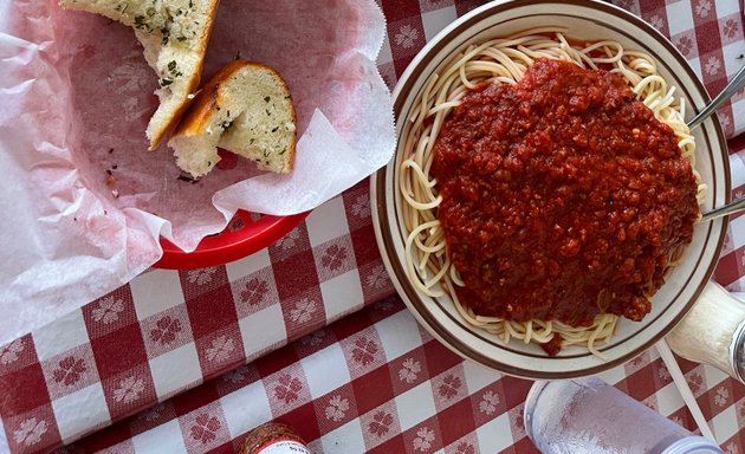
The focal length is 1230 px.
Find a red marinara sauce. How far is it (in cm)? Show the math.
Location: (562, 196)
Opposite edges: (484, 85), (645, 312)
Apparent size = sqrt((645 - 484)**2 + (312 - 85)**2) = 278 px
Actual size ~ 19.4 cm
Depth = focal length * actual size / apparent size = 1230 * 19.4 / 278 = 85.8 cm
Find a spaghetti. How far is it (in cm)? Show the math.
Location: (429, 128)
Opposite edges: (441, 296), (571, 45)
Apparent size = sqrt((571 - 441)**2 + (296 - 45)**2) = 283 px
Actual size ~ 20.1 cm
Depth = focal length * actual size / apparent size = 1230 * 20.1 / 283 = 87.4 cm
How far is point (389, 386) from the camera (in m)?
0.903
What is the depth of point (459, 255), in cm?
85.9
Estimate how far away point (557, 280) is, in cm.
86.2
